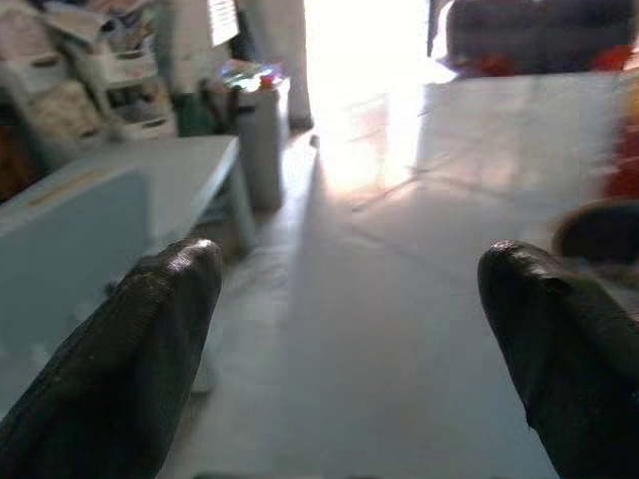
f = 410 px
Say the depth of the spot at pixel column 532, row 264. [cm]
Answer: About 8.3 centimetres.
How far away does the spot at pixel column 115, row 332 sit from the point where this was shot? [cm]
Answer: Maybe 6.2 centimetres.
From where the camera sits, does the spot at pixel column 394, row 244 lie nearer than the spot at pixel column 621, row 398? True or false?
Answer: False
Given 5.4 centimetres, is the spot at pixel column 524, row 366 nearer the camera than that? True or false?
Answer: False
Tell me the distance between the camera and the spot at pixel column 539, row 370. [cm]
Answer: Estimated at 7.4 centimetres.
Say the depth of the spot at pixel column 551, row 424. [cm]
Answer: Approximately 7.1 centimetres.
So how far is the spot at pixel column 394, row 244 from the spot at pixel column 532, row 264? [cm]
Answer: I get 23.4 centimetres.
